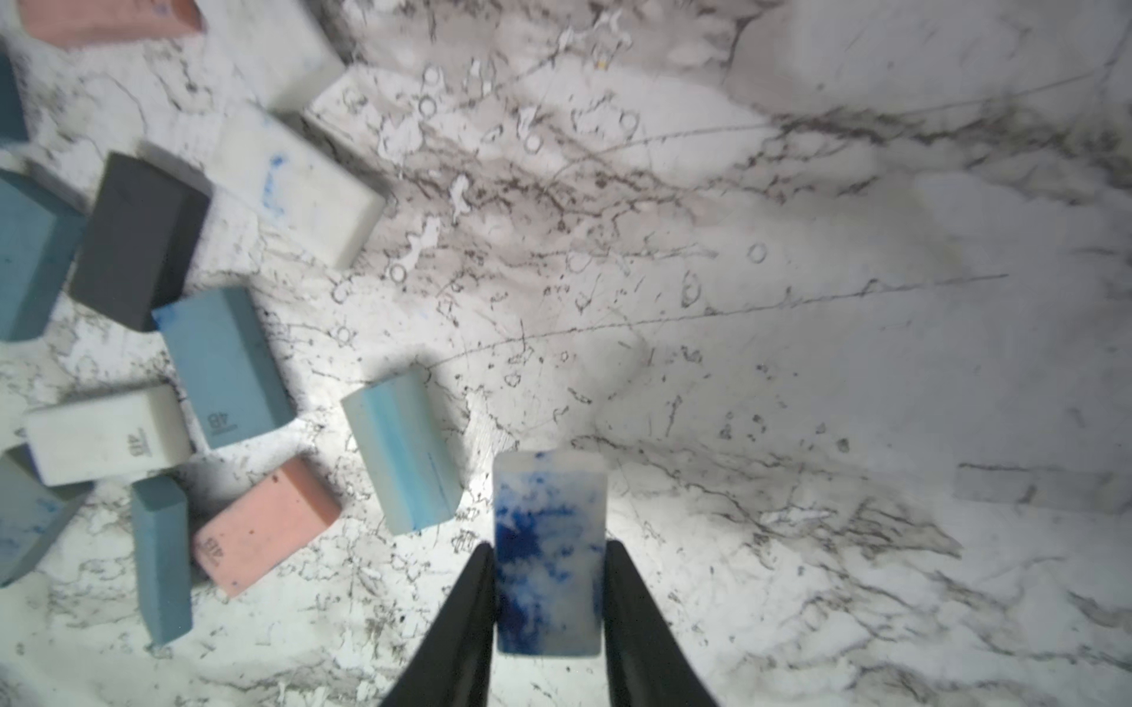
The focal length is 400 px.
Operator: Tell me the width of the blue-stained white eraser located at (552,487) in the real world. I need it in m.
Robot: 0.022 m.
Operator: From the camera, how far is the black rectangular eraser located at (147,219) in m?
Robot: 0.119 m.
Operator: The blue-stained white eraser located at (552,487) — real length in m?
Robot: 0.041 m.
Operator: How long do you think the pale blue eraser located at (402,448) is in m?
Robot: 0.044 m.
